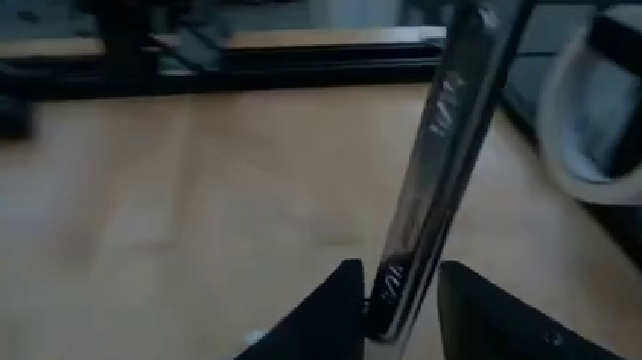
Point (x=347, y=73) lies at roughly 53.6 cm from the camera.
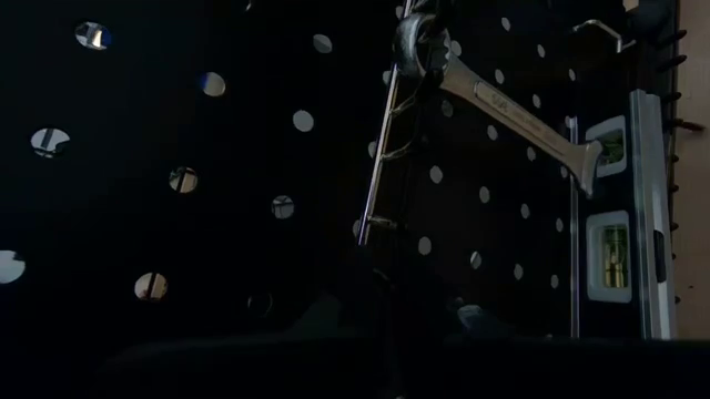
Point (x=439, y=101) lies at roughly 15.5 cm from the camera.
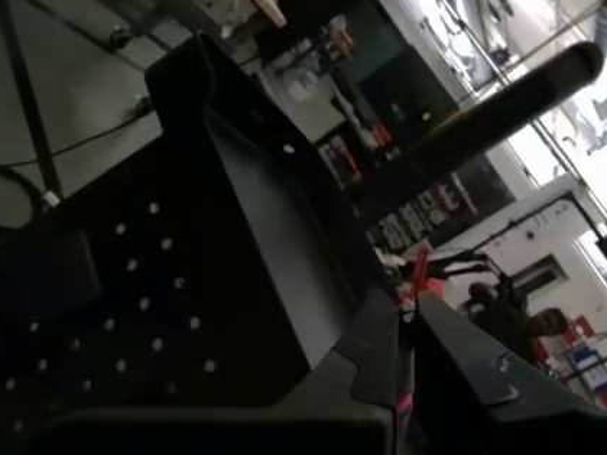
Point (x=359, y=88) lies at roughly 285.9 cm from the camera.
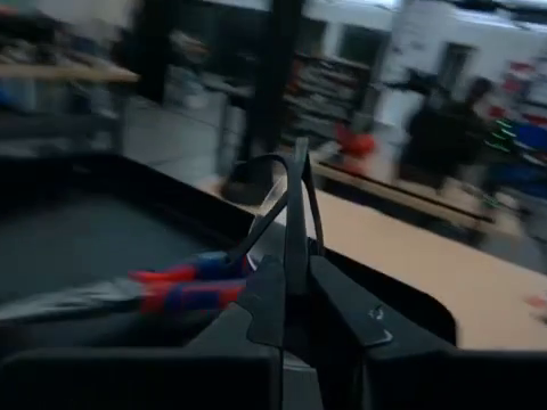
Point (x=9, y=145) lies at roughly 201.2 cm from the camera.
